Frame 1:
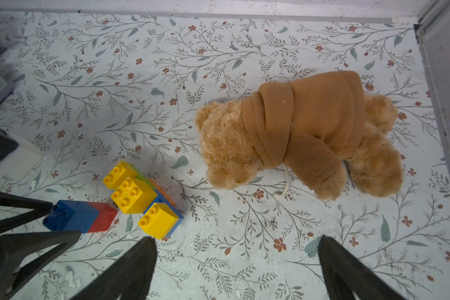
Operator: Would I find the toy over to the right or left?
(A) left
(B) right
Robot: A
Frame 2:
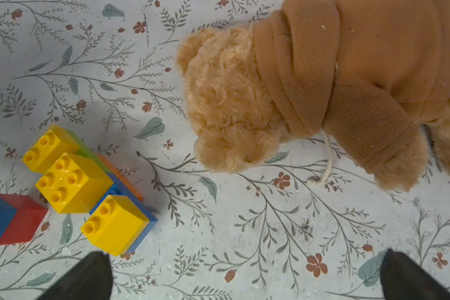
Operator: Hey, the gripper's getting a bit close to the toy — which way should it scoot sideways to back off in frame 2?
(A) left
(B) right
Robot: B
